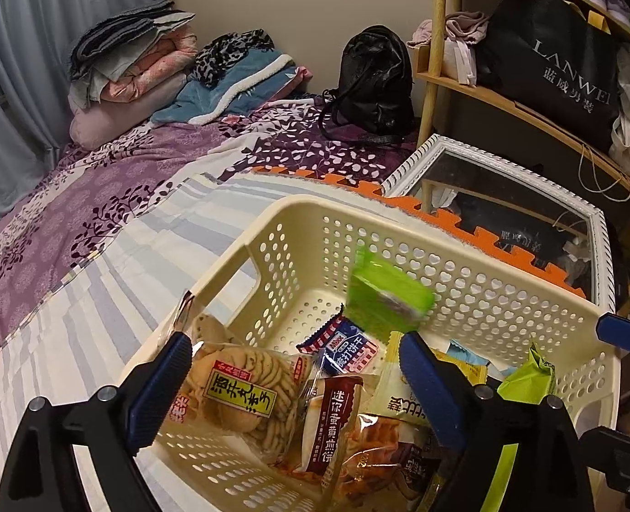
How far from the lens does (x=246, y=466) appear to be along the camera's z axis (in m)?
0.148

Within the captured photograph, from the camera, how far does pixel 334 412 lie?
14.9 cm

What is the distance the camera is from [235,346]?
0.456 feet

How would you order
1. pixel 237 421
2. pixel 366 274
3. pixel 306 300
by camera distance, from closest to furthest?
pixel 237 421
pixel 366 274
pixel 306 300

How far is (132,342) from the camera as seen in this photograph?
9.81 inches

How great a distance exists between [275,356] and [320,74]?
3.552 feet

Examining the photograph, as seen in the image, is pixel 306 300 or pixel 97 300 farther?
pixel 97 300

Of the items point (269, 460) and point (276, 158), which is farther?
point (276, 158)

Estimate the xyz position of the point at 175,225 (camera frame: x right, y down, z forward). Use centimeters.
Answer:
(-22.1, -5.0, 40.7)

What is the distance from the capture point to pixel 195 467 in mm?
101

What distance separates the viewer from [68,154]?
0.834m

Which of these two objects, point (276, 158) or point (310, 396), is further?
point (276, 158)

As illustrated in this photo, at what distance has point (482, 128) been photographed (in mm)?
682

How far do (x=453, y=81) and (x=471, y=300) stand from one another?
50.6 cm

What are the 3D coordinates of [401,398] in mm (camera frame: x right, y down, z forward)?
(48, 76, 133)

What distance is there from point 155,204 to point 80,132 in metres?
0.764

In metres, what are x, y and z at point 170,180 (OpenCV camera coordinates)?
(-0.360, -0.194, 0.624)

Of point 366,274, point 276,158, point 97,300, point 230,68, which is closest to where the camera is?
point 366,274

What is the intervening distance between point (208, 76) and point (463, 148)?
898mm

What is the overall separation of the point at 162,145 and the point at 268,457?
2.965ft

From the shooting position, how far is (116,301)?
29.9 cm

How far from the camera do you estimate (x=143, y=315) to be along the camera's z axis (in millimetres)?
275

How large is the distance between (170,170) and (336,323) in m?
0.650
